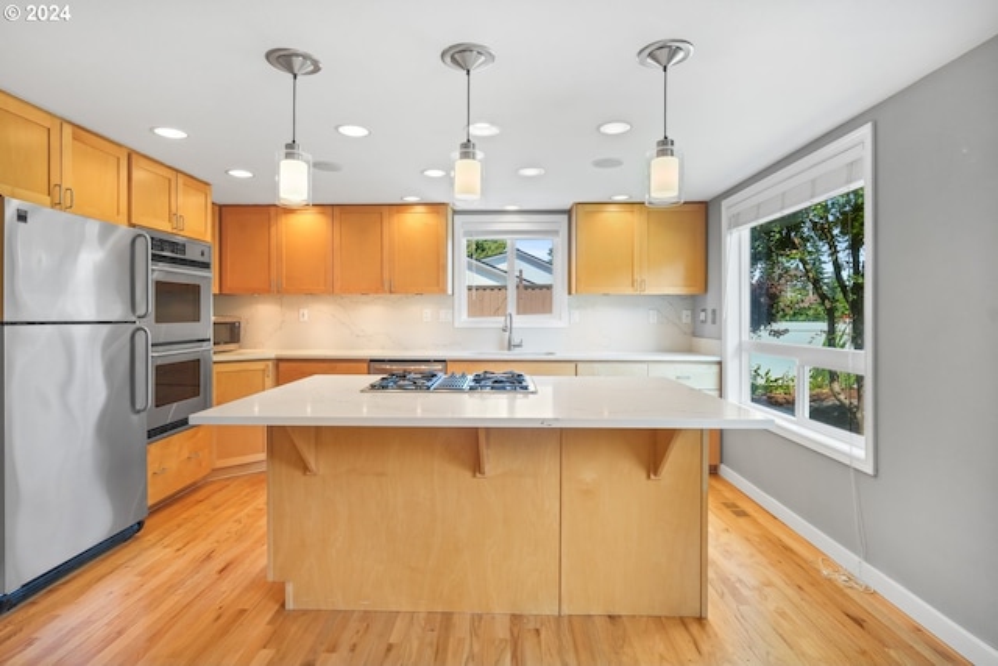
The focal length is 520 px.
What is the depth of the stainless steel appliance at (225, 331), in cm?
413.3
